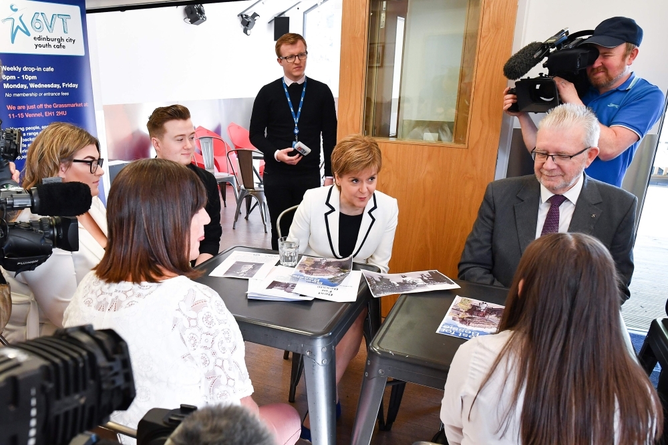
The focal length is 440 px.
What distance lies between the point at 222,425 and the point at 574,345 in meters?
0.79

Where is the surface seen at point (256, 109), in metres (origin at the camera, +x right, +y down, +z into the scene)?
(-0.54, -0.79, 3.07)

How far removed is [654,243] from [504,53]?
3.40 meters

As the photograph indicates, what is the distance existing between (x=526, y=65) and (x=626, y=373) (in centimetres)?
159

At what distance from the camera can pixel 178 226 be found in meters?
1.08

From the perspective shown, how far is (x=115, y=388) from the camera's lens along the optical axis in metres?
0.33

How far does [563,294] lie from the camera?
2.77 feet

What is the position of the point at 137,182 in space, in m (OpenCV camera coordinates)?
(-0.47, -0.09, 1.04)

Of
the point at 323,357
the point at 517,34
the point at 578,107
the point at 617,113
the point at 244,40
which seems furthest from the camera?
the point at 244,40

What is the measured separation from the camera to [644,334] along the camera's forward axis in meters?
2.78

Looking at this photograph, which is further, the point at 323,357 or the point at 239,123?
the point at 239,123

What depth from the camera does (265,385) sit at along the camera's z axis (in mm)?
2252

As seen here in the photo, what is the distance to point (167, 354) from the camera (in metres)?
0.93

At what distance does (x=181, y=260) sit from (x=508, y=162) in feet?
7.08

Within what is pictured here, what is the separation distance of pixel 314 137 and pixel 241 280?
64.6 inches

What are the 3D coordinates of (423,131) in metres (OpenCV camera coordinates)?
(0.56, -0.56, 2.72)

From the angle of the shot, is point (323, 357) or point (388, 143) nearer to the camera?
point (323, 357)

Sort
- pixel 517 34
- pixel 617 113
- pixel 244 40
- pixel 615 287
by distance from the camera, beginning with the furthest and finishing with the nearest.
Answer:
pixel 244 40
pixel 517 34
pixel 617 113
pixel 615 287

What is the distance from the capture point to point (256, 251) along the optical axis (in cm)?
201

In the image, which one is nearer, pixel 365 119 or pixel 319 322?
pixel 319 322

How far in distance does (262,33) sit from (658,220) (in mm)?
5707

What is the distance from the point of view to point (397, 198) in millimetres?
2771

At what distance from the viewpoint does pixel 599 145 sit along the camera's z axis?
74.5 inches
